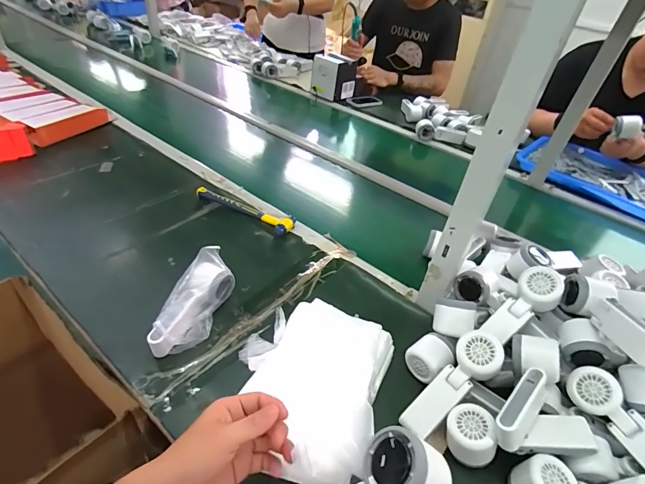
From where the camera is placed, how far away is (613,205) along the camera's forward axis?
3.305ft

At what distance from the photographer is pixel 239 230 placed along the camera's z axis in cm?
77.0

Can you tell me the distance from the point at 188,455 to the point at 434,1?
1.842 metres

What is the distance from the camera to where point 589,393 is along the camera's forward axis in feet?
1.526

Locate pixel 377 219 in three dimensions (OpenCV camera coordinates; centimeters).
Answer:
(36.6, -14.7, 243.6)

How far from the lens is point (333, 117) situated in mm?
1513

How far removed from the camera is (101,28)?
6.277 ft

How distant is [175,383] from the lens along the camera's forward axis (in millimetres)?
507

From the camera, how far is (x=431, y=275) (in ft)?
1.975

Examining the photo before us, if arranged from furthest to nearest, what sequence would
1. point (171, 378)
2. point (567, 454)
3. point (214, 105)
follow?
point (214, 105) → point (171, 378) → point (567, 454)

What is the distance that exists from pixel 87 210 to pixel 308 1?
149.3 centimetres

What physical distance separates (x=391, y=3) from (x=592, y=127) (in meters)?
0.963

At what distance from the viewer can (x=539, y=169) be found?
3.525ft

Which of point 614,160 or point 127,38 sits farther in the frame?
point 127,38

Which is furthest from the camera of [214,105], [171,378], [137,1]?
[137,1]

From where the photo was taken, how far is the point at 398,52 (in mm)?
1664

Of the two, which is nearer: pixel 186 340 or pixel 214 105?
pixel 186 340

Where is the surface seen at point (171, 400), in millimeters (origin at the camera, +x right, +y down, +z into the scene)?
(-201, 211, 489)

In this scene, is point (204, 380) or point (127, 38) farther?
point (127, 38)

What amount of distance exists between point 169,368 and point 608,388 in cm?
57.8

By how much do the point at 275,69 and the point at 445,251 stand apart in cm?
127.9

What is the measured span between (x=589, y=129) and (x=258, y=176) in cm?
173.1

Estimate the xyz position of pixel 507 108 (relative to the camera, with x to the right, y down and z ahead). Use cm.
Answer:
(21.4, -15.5, 42.5)
